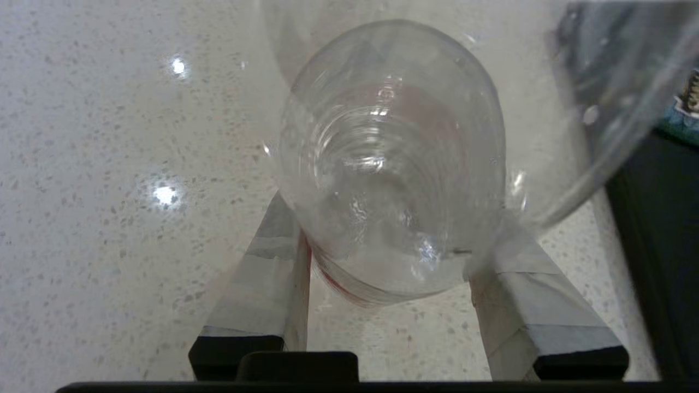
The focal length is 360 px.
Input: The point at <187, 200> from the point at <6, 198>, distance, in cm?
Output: 10.7 centimeters
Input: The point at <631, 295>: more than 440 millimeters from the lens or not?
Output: No
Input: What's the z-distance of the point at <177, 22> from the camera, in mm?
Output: 257 millimeters
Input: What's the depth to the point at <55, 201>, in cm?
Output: 21.1 centimeters
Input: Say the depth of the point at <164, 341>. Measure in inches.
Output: 7.5 inches
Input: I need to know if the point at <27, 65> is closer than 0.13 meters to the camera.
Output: No
